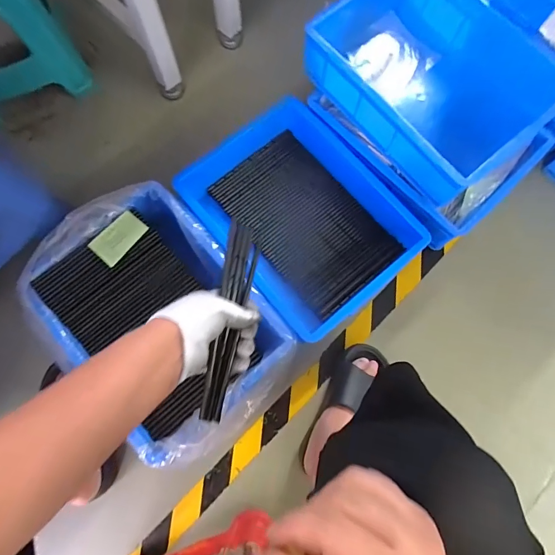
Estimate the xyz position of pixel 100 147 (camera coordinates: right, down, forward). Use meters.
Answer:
(-0.387, -0.283, 0.816)

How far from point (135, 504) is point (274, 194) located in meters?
0.668

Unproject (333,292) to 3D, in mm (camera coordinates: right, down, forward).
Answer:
(110, 29, 730)

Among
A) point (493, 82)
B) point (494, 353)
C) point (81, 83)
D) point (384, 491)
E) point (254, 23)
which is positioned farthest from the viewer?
point (494, 353)

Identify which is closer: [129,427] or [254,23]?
[129,427]

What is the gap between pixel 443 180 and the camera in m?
0.637

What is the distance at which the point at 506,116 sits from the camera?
69.9 cm

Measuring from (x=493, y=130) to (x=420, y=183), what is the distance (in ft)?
0.600

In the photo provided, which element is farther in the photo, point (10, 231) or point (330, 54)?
point (10, 231)

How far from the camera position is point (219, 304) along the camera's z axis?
0.371 meters

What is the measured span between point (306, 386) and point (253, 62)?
0.803 meters

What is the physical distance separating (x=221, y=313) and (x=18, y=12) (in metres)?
0.726

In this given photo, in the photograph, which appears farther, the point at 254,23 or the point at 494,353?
the point at 494,353

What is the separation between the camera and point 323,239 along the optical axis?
2.587 feet

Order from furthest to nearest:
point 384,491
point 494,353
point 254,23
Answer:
point 494,353, point 254,23, point 384,491

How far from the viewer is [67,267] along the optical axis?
0.662m

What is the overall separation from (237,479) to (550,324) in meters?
0.838

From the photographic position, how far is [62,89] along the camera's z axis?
0.814 meters

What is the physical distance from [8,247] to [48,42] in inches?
16.30

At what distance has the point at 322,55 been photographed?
67.8cm

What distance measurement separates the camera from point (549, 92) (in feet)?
2.156

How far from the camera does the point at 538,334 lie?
37.54 inches

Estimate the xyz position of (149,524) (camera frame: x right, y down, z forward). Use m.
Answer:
(-0.242, 0.466, 0.706)
